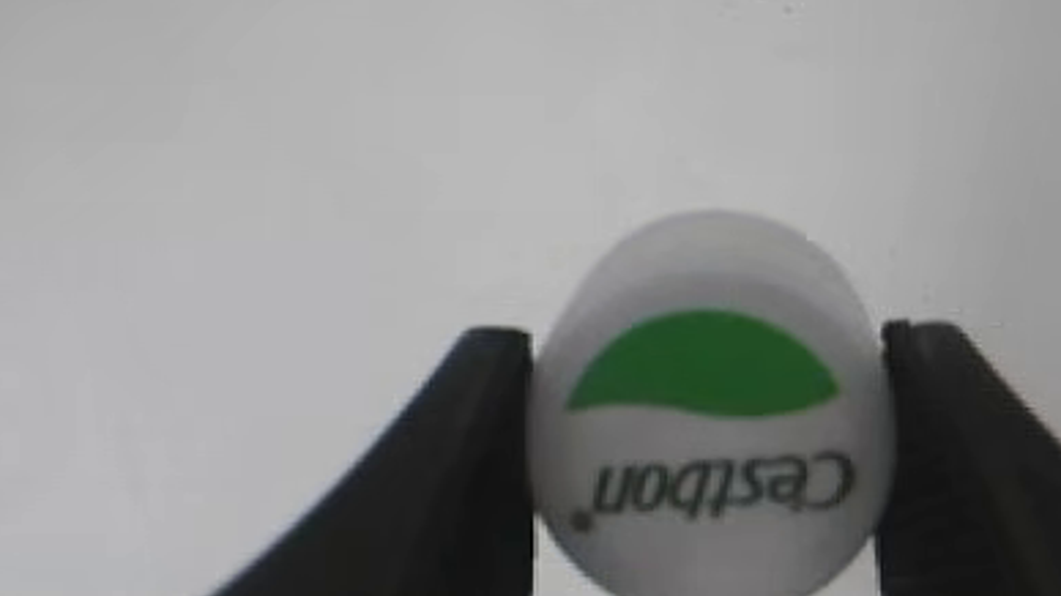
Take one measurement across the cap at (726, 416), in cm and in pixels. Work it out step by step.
Real size ≈ 3.0 cm
Opposite edges: (529, 416), (892, 416)
Size in pixels = 892 - 529 = 363 px
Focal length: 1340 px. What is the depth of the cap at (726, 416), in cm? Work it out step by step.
Distance = focal length · real size / size in pixels = 1340 · 3.0 / 363 = 11.1 cm
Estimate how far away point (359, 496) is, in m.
0.089
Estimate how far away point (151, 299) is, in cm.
26.9
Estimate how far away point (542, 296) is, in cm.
26.3
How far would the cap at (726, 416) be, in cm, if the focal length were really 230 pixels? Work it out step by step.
Distance = focal length · real size / size in pixels = 230 · 3.0 / 363 = 1.9 cm
